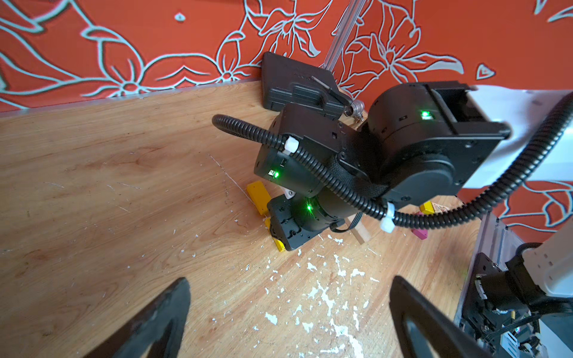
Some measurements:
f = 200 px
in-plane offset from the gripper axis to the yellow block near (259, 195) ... 2.2 inches left; 4.7 inches down
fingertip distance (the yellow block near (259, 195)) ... 11.4 inches
